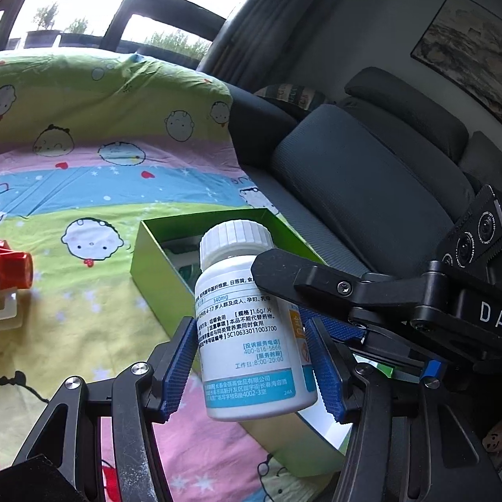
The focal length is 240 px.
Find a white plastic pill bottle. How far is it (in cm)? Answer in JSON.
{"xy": [250, 324], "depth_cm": 9.3}
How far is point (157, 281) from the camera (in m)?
0.20
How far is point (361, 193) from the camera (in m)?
0.66
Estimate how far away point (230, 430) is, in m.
0.17
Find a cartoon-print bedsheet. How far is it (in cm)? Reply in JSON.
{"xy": [58, 187], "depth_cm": 26.2}
